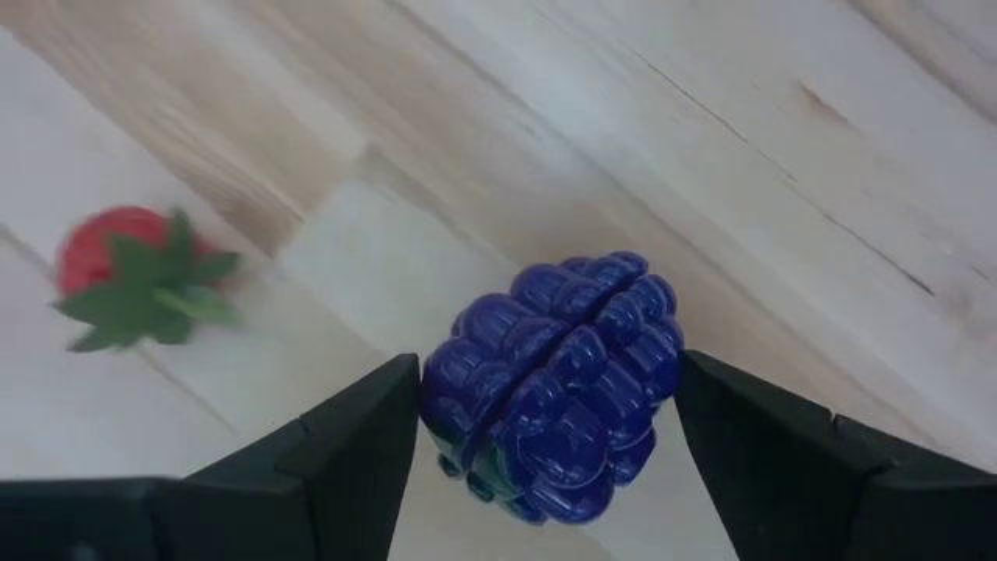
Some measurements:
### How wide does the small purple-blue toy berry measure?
Approximately 1.8 in.

